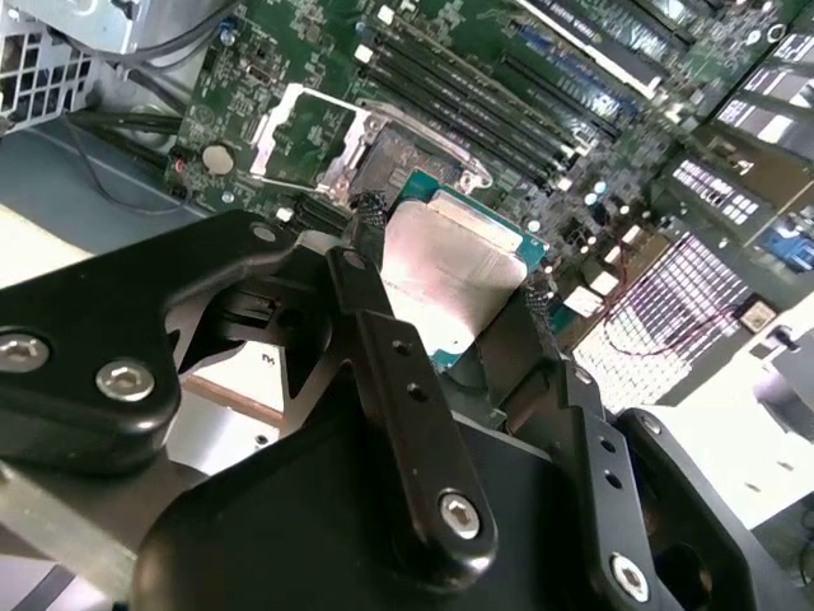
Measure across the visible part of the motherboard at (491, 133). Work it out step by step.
Actual size ≈ 30.3 cm
Edges: (181, 133), (691, 133)
Apparent size = 691 - 181 = 510 px
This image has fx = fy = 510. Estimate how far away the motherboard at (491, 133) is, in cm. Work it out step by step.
Distance = focal length × actual size / apparent size = 510 × 30.3 / 510 = 30.3 cm
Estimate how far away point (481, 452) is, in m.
0.084
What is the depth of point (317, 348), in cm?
10.4
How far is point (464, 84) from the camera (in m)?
0.307
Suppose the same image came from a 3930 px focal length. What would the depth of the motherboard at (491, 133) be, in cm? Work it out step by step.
Distance = focal length × actual size / apparent size = 3930 × 30.3 / 510 = 233.5 cm
